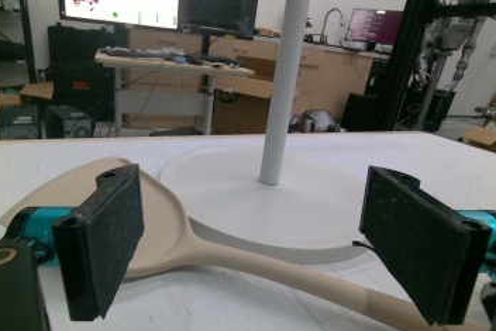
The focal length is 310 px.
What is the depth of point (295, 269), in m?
0.18
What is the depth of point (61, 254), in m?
0.07
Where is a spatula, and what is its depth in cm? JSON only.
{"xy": [171, 248], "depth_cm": 19.9}
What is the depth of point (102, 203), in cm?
7.4
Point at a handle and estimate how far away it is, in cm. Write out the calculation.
Location: (393, 311)
Edge pixels: (334, 304), (342, 281)
Size in the image = √((342 − 334)² + (304 − 281)²) = 24 px
True size ≈ 1.3 cm
Distance = focal length × true size ÷ size in the image = 310 × 1.3 ÷ 24 = 16.8 cm
